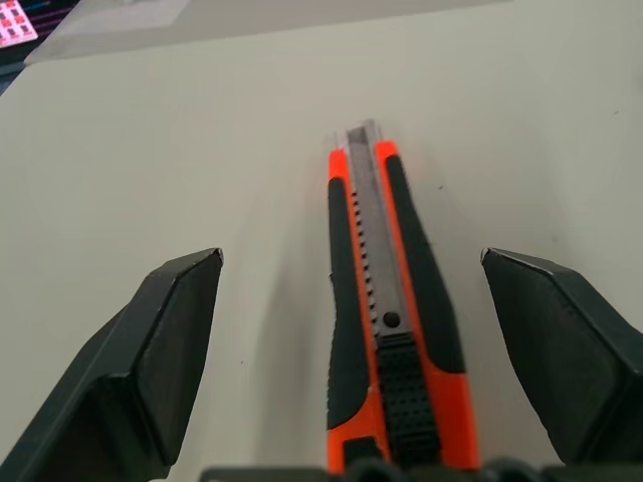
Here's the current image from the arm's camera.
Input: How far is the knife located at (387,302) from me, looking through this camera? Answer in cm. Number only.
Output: 10.3
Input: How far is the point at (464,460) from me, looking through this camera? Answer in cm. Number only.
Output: 7.8
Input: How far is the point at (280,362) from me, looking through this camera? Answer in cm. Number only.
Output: 12.0
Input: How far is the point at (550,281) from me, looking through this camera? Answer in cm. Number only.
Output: 7.4
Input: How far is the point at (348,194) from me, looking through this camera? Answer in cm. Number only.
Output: 13.1
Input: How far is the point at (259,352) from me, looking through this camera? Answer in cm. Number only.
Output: 12.3
